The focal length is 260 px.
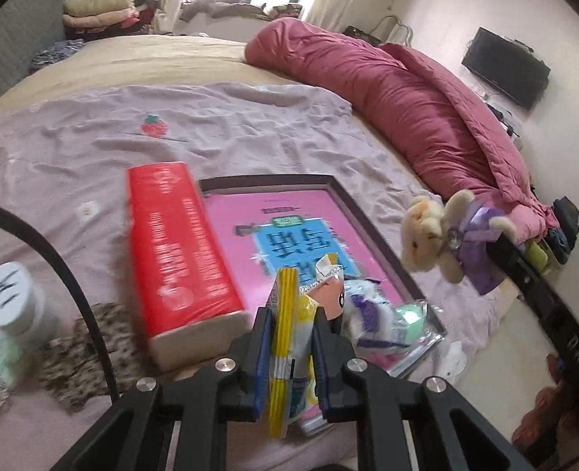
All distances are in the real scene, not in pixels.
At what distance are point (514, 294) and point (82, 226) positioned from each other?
877 mm

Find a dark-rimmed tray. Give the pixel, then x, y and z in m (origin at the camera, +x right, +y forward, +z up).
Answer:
(364,212), at (0.113, 0.383, 0.035)

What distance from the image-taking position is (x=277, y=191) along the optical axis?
0.391 meters

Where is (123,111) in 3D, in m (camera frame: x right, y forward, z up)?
(-0.342, 0.415, 0.258)

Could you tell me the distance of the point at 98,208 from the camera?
10.66 inches

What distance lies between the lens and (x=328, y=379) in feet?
0.235

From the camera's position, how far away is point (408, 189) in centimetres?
50.5

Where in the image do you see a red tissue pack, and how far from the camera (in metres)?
[181,246], 0.183 metres

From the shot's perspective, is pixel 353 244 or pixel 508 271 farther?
pixel 353 244

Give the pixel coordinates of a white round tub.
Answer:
(10, 297)

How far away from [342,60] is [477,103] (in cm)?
52.9

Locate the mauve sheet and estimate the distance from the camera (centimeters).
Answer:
(83,140), 33.4 centimeters

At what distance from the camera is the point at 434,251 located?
177mm

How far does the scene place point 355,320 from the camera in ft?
0.766

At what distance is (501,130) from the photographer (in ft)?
1.602

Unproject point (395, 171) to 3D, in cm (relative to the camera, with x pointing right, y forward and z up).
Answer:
(26.0, 59.5, 16.0)

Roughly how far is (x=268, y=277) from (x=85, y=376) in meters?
0.214

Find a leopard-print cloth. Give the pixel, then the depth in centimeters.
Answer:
(83,357), 14.7 centimeters

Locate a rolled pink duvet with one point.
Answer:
(402, 97)

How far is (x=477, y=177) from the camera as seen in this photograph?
0.528 metres

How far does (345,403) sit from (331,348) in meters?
0.025

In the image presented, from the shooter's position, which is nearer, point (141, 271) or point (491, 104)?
point (141, 271)

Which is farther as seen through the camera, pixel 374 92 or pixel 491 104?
pixel 491 104
